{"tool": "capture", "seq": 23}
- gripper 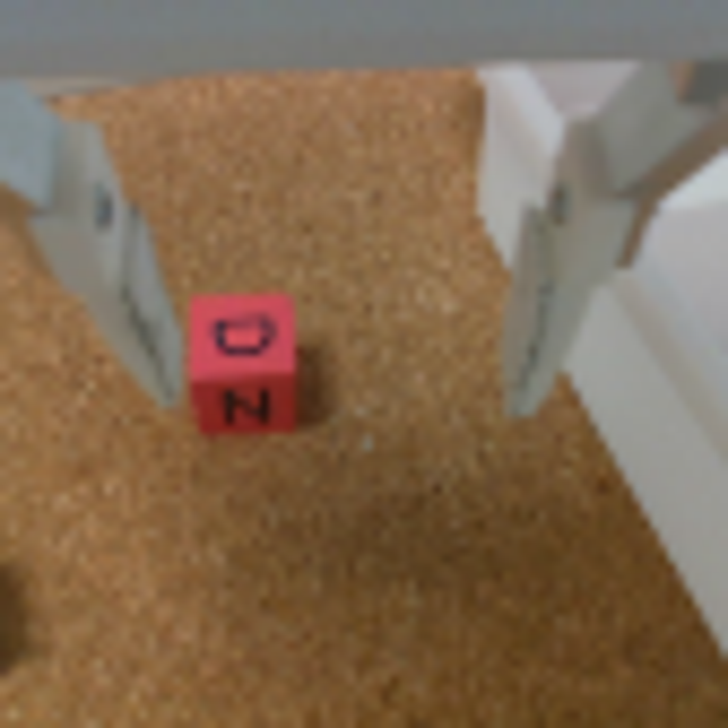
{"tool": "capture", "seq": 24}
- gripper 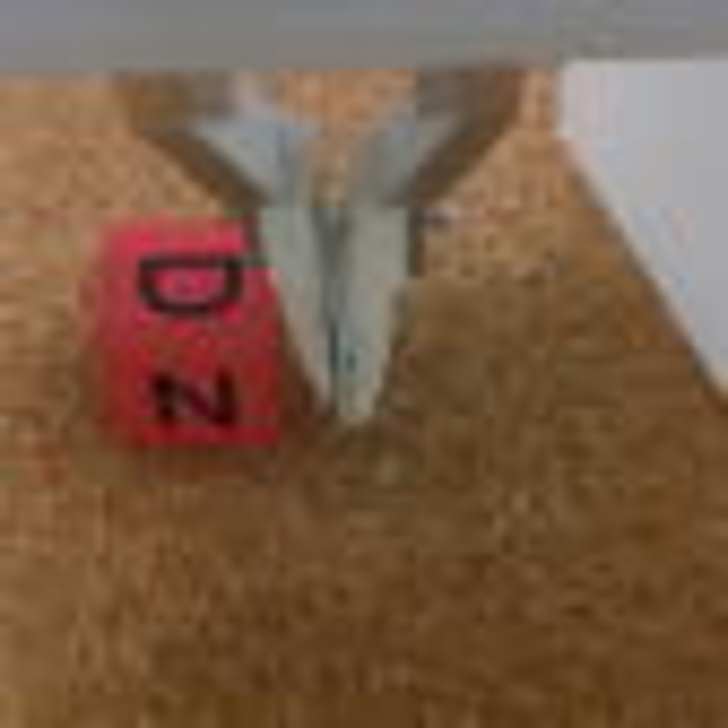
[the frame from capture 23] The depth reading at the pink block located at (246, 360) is 29.6cm.
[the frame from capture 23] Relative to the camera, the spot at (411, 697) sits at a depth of 27.3cm.
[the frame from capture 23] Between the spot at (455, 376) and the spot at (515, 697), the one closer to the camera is the spot at (515, 697).
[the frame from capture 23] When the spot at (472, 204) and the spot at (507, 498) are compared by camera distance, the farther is the spot at (472, 204).
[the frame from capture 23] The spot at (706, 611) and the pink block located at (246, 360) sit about 16.6cm from each other.
